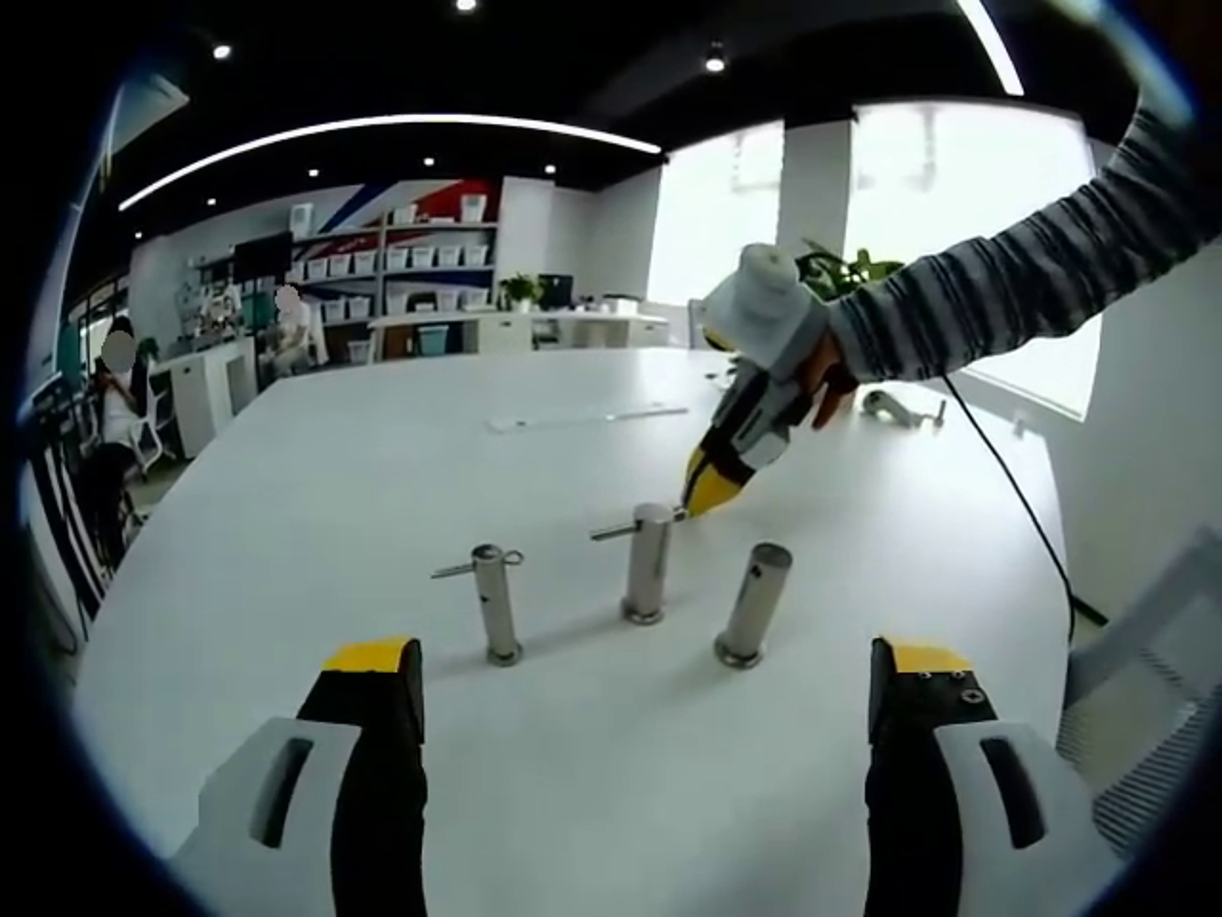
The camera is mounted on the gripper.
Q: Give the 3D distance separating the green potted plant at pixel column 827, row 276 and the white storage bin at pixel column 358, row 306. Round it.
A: About 199 inches
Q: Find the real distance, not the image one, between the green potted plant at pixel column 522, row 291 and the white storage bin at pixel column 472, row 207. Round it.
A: About 99 inches
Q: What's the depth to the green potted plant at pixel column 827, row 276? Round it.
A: About 29 inches
